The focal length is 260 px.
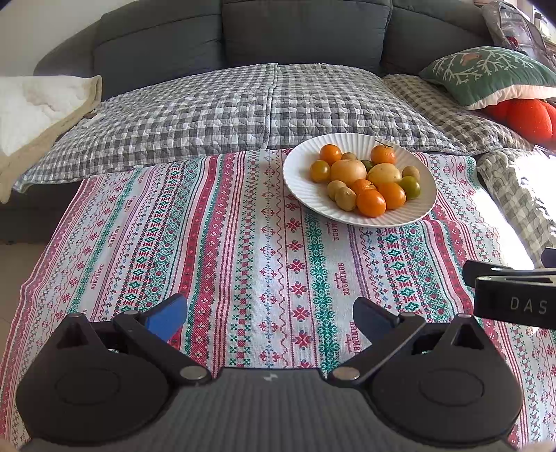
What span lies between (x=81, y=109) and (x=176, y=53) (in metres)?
0.437

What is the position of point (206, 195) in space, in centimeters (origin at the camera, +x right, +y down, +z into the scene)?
(-9.3, -6.2, 36.6)

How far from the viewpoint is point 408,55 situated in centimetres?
63.5

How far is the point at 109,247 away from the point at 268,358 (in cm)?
27.0

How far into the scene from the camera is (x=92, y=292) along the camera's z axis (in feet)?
0.890

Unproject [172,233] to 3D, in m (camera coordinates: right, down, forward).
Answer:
(-0.130, -0.006, 0.327)

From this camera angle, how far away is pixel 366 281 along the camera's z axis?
260mm

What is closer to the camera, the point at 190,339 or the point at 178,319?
the point at 178,319

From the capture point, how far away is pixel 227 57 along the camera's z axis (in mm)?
766

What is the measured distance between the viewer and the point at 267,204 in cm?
33.6

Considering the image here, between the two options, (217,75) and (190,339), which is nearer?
(190,339)

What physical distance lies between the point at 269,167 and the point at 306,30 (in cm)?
64.5

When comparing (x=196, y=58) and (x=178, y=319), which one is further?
(x=196, y=58)

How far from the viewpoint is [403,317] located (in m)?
0.090

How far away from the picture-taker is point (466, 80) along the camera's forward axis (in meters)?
0.380

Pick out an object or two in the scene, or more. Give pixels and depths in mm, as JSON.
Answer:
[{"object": "ribbed white plate", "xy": [302, 188], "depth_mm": 319}, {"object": "woven patterned cloth", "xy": [243, 261], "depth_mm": 282}]

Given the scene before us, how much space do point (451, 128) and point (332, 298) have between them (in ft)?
1.509

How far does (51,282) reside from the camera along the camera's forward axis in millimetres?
288
